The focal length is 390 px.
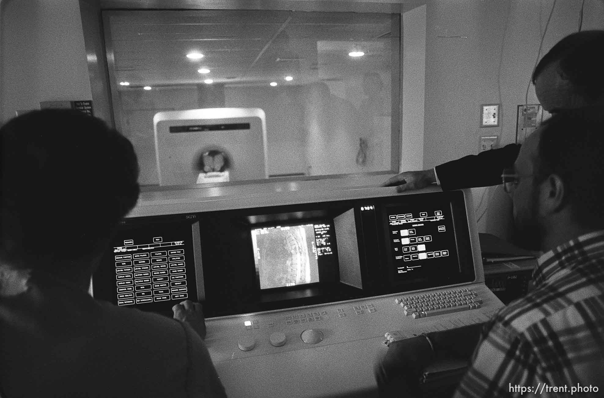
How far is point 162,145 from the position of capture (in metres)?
2.11

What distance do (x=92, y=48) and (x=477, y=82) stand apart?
1893 millimetres

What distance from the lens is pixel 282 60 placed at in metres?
2.47

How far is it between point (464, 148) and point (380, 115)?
529mm

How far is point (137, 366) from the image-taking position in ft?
2.13

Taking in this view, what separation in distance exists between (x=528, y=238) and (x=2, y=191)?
0.96 metres

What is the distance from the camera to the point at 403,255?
135 cm

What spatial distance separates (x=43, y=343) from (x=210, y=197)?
35.1 inches

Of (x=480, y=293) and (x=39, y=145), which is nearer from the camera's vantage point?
(x=39, y=145)

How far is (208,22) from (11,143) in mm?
1669

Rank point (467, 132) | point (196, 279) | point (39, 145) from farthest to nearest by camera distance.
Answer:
point (467, 132) → point (196, 279) → point (39, 145)

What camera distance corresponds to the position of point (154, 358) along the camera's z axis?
2.19ft

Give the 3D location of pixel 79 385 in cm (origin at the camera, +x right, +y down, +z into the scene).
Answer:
(-35, 30, 61)

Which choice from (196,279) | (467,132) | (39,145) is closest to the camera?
(39,145)

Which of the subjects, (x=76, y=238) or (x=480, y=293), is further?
(x=480, y=293)

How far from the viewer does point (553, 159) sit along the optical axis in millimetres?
711

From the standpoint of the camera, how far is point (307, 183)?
2049mm

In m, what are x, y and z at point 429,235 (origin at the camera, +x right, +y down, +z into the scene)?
(0.46, 0.13, 1.38)

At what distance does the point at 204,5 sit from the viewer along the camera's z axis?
186 centimetres

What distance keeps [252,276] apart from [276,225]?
0.18 meters

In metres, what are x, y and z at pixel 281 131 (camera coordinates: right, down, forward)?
(-0.20, -0.64, 3.69)

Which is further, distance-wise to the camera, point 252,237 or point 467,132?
point 467,132

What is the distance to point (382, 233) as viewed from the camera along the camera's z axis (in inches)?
52.6
